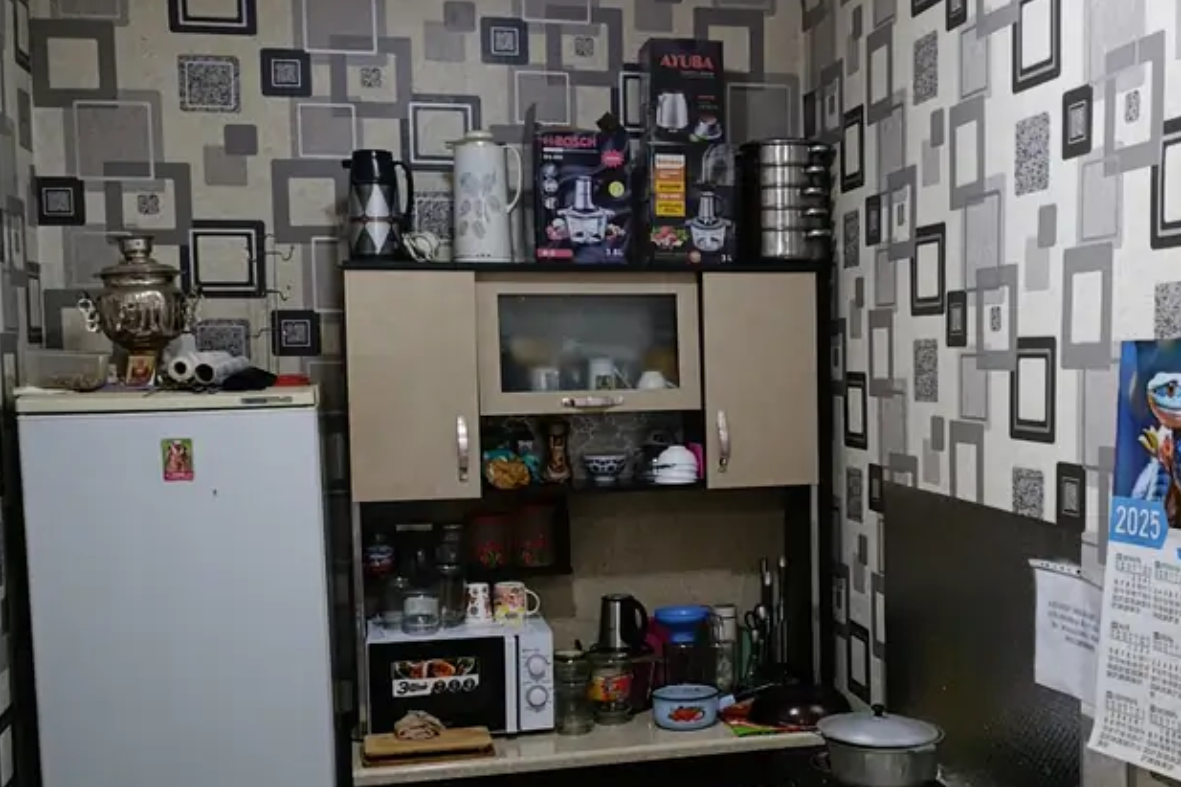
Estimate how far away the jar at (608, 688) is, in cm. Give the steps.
Edge pixels: (610, 652), (610, 725)
Actual size ≈ 18.8 cm
Size in the image = 725 − 652 = 73 px
Focal length ≈ 1520 px
Depth = focal length × actual size ÷ size in the image = 1520 × 18.8 ÷ 73 = 391.5 cm
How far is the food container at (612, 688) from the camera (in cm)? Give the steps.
Edge pixels: (611, 652), (611, 726)
Actual size ≈ 18.9 cm
Size in the image = 726 − 652 = 74 px
Depth = focal length × actual size ÷ size in the image = 1520 × 18.9 ÷ 74 = 388.2 cm
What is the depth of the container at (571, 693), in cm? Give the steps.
Edge pixels: (574, 651), (575, 735)
Actual size ≈ 21.0 cm
Size in the image = √((575 − 574)² + (735 − 651)²) = 84 px
Depth = focal length × actual size ÷ size in the image = 1520 × 21.0 ÷ 84 = 380.0 cm
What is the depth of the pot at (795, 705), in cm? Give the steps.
Edge pixels: (746, 703), (843, 703)
Actual size ≈ 24.7 cm
Size in the image = 843 − 746 = 97 px
Depth = focal length × actual size ÷ size in the image = 1520 × 24.7 ÷ 97 = 387.1 cm
